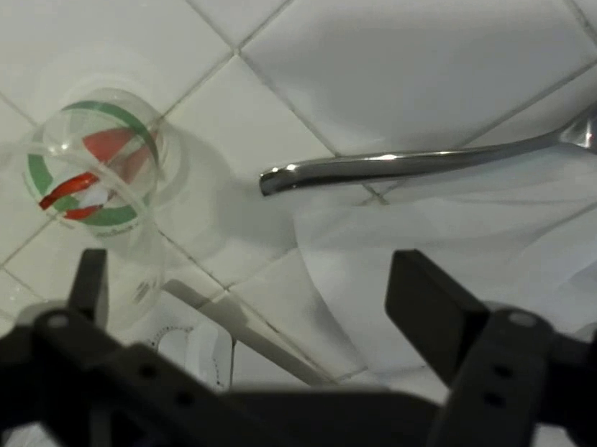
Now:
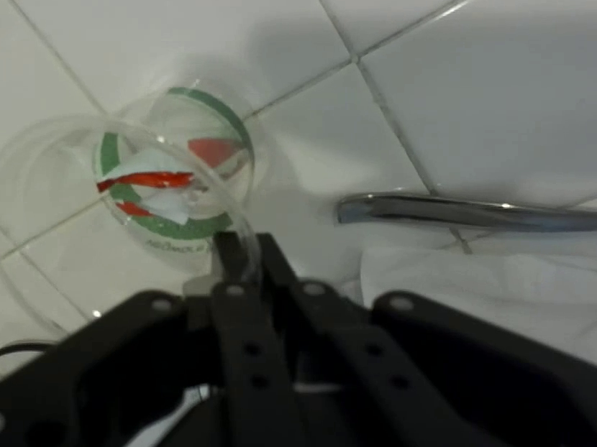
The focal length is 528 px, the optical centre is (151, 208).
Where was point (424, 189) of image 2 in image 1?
[329, 153]
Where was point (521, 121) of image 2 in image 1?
[391, 78]
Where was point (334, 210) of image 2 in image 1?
[258, 184]
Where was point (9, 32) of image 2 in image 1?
out of view
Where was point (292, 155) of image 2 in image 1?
[209, 143]
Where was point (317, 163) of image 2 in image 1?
[232, 146]
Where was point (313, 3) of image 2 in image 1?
[188, 11]
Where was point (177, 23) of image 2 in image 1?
[84, 47]
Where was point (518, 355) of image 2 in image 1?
on the gripper
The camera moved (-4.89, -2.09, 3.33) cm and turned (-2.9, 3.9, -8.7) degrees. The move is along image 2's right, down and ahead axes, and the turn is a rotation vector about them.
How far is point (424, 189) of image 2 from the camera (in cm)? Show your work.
Same point in image 1: (329, 153)
Lens distortion: small
Without the rotation = (329, 153) rotated by (2.9, -3.9, 8.7) degrees = (299, 152)
Shift in x = 299 - 424 = -125 px
Pixels from centre = 299 - 151 = 148 px
Depth = (focal length · move right - pixels from centre · move ahead) / shift = (528 · (-4.89) - 148 · 3.33) / (-125) = (-2581.92 - 492.84) / (-125) = -3074.76 / (-125) = 24.6 cm
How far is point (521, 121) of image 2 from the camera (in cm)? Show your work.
Same point in image 1: (391, 78)
Lens distortion: small
Without the rotation = (391, 78) rotated by (2.9, -3.9, 8.7) degrees = (370, 88)
Shift in x = 370 - 521 = -151 px
Pixels from centre = 370 - 151 = 219 px
Depth = (focal length · move right - pixels from centre · move ahead) / shift = (528 · (-4.89) - 219 · 3.33) / (-151) = (-2581.92 - 729.27) / (-151) = -3311.19 / (-151) = 21.9 cm
